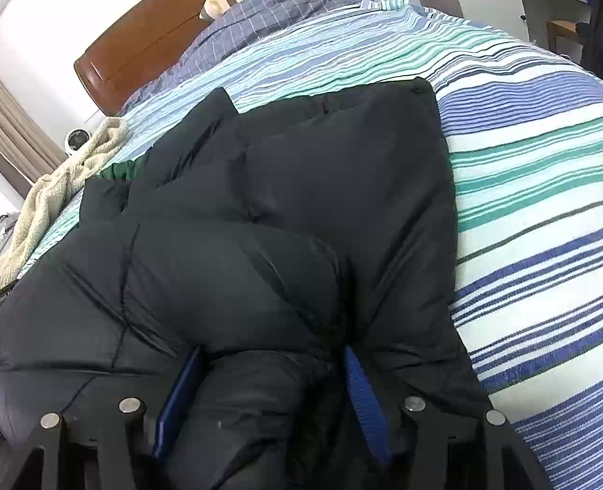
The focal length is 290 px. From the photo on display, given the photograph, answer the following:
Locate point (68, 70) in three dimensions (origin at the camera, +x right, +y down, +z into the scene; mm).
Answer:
(-1464, -1216, 1173)

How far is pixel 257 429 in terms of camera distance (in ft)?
0.229

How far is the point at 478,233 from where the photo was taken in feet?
0.356

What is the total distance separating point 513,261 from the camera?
0.094 m

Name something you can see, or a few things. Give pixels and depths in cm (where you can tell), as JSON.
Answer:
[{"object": "wooden headboard", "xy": [182, 23]}, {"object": "jacket", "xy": [301, 208], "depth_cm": 13.2}]

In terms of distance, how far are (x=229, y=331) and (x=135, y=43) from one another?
68.55 inches

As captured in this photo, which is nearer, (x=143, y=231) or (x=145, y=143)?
(x=143, y=231)

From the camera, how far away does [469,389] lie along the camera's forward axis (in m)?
0.079

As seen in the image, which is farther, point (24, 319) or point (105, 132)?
point (105, 132)

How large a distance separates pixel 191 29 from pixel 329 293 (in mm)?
1584

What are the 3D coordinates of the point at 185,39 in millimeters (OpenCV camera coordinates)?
(-547, -1072, 1123)

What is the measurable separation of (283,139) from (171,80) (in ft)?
4.562

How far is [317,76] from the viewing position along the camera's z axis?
0.325 metres

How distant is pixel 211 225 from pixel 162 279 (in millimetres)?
31

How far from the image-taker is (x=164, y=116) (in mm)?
650

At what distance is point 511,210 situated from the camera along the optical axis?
0.345ft

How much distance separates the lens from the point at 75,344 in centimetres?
9.6

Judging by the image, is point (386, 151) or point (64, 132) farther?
point (64, 132)
